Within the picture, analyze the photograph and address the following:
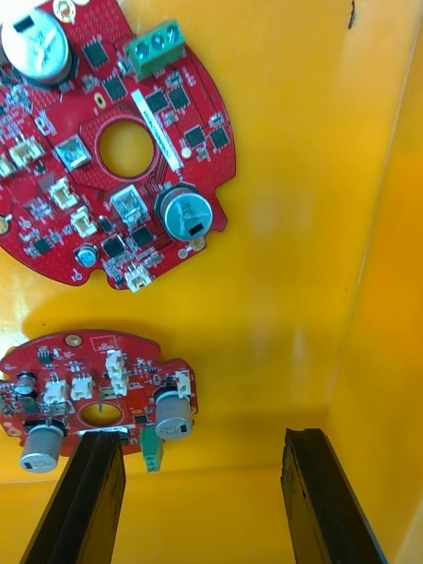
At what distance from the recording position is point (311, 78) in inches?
4.95

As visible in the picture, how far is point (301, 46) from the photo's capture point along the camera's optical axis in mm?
121

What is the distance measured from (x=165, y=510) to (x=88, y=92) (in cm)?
19.7

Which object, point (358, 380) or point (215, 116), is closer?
point (215, 116)

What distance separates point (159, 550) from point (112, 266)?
0.471 ft

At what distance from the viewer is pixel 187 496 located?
19.8cm

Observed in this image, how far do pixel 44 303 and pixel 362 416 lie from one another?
0.492 feet

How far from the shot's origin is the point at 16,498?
0.190 m

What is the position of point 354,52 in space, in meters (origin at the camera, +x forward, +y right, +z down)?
(0.124, 0.050, -0.080)

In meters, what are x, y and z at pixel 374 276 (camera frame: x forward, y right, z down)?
(0.156, 0.070, -0.002)

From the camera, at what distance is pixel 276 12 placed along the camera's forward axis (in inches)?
4.54

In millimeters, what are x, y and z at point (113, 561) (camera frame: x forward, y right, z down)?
(175, -47, 134)

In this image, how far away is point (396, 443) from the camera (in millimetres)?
146

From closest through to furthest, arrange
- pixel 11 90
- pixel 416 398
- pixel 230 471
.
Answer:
pixel 11 90, pixel 416 398, pixel 230 471

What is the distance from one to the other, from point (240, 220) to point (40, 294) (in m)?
0.087

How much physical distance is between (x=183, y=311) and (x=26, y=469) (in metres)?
0.098

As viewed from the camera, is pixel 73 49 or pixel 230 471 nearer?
pixel 73 49

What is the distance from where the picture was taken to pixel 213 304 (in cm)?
16.0

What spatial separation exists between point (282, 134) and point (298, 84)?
0.017 m

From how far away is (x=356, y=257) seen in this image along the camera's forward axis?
0.524 ft

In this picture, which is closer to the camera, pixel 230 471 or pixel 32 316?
pixel 32 316

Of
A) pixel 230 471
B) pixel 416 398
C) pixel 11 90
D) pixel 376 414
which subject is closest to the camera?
pixel 11 90

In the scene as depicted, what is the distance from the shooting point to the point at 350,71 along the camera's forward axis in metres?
0.126
